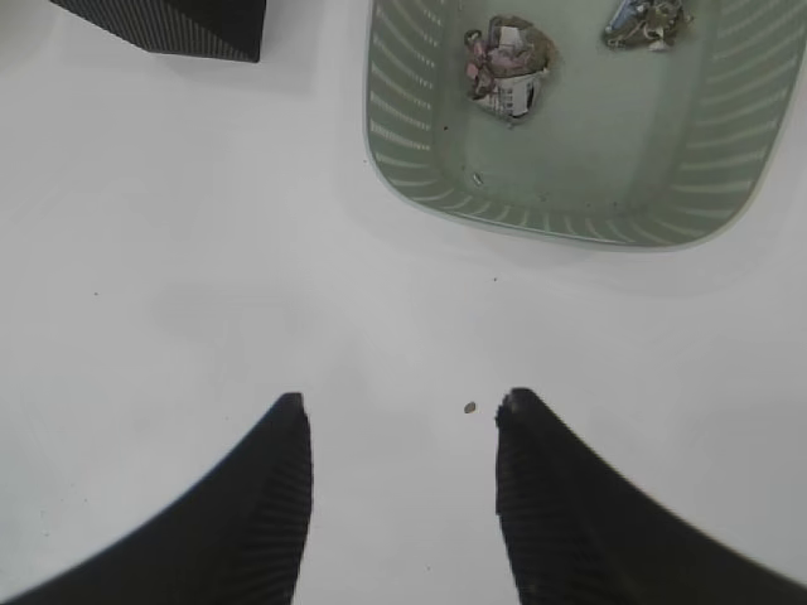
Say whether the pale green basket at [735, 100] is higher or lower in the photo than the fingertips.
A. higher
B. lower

A

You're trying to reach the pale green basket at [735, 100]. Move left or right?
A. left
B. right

B

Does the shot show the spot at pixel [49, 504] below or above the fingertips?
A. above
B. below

B

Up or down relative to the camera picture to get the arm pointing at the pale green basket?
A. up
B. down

A

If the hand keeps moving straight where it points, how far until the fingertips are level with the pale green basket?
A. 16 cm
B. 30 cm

A

